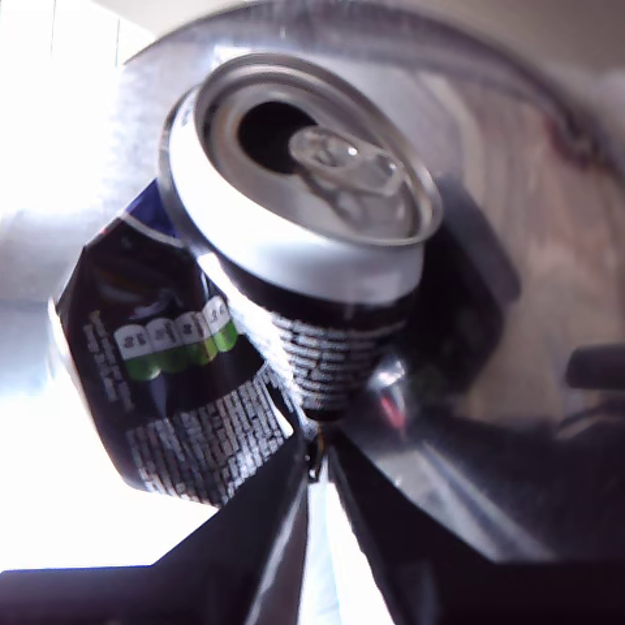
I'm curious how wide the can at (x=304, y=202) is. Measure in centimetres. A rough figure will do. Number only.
6
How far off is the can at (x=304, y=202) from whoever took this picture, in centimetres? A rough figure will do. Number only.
10
